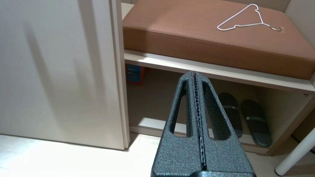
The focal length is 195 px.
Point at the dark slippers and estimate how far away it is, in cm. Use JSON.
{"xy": [256, 121], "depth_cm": 93.8}
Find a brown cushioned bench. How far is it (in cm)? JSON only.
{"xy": [210, 37], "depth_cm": 64.0}
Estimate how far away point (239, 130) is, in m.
0.901
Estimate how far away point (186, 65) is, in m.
0.663
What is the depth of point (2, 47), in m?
0.546
